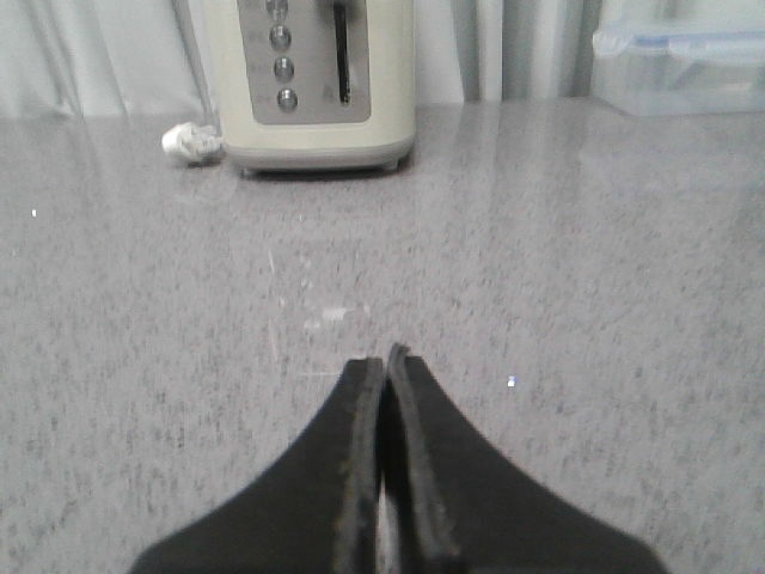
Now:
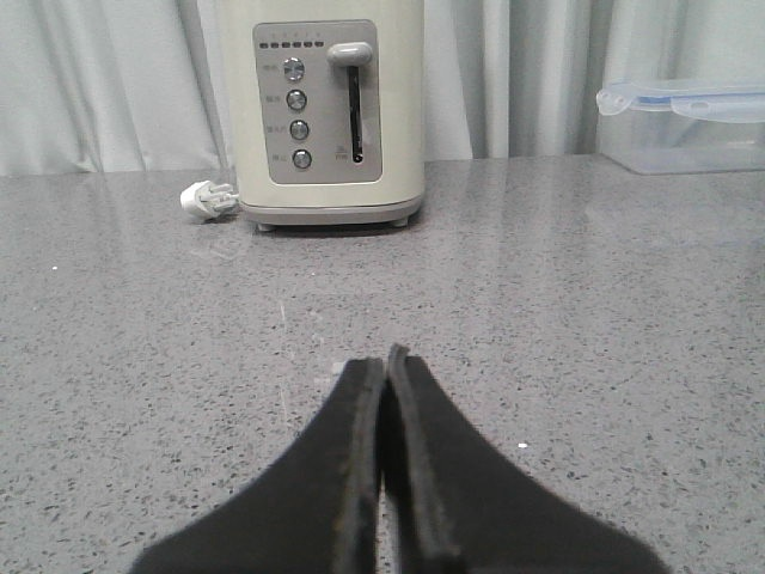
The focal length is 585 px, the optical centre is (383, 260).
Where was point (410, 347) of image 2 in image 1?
[399, 289]
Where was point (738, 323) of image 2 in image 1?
[730, 263]
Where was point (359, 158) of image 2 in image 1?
[346, 99]
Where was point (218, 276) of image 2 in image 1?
[202, 221]
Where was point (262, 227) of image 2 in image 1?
[248, 171]
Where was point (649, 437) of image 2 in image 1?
[638, 374]
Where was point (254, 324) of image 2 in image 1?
[240, 268]
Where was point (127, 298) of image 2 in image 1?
[109, 242]
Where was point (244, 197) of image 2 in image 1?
[228, 140]
